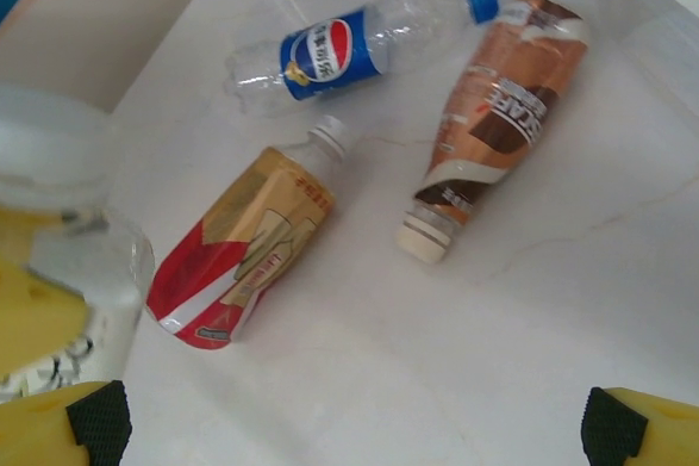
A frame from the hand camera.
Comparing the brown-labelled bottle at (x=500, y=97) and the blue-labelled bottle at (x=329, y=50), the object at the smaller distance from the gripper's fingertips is the brown-labelled bottle.
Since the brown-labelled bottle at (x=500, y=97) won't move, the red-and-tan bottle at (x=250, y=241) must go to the right in the image to meet it.
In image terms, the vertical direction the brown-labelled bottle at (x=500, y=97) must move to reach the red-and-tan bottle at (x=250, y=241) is down.
